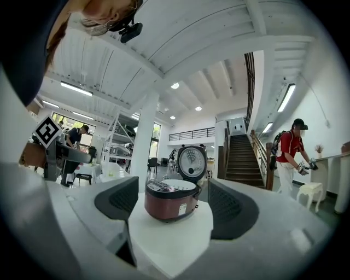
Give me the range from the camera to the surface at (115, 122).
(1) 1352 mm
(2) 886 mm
1

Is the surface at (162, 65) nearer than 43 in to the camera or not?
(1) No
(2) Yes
1

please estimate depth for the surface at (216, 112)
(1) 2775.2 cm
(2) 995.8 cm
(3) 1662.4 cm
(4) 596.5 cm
4

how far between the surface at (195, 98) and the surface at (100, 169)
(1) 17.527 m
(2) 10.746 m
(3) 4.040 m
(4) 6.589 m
4

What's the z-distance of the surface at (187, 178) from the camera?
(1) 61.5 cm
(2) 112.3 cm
1

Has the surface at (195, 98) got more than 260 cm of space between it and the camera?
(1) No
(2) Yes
2

